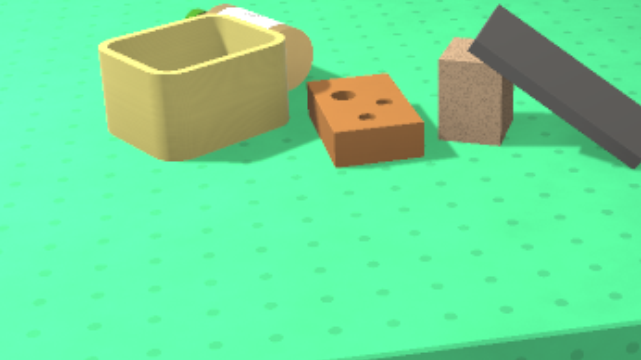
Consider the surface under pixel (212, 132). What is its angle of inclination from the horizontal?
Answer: approximately 90°
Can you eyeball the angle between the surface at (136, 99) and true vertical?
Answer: approximately 0°
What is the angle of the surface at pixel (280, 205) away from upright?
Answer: approximately 90°
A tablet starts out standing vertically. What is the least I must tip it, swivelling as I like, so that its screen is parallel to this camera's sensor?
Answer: approximately 26°
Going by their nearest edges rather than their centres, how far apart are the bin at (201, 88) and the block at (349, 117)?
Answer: approximately 0.017m
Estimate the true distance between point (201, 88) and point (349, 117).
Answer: approximately 0.116m
